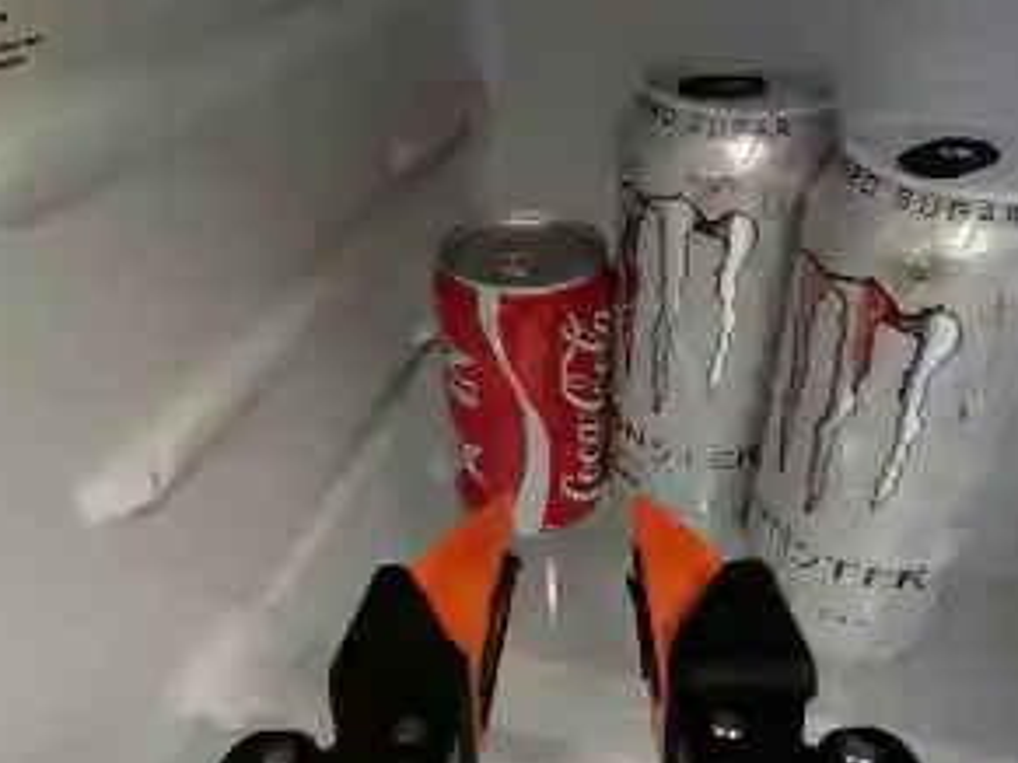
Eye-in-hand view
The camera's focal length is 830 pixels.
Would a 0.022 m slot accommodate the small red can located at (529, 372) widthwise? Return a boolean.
false
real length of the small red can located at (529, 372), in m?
Roughly 0.105 m.
